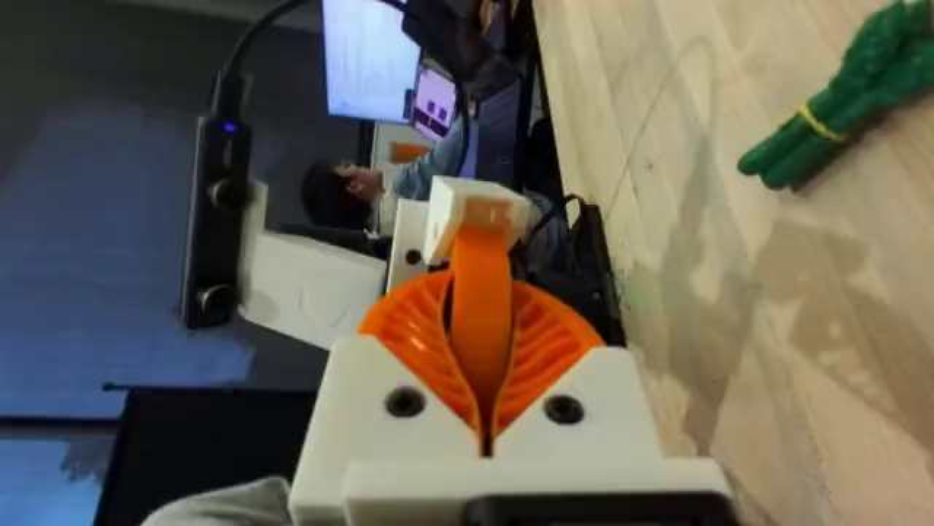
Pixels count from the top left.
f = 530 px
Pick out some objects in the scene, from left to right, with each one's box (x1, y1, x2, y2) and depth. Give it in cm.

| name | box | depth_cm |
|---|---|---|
| computer monitor | [323, 0, 420, 123] | 174.5 |
| computer monitor | [412, 64, 457, 140] | 169.5 |
| green rope bundle | [738, 0, 934, 190] | 20.7 |

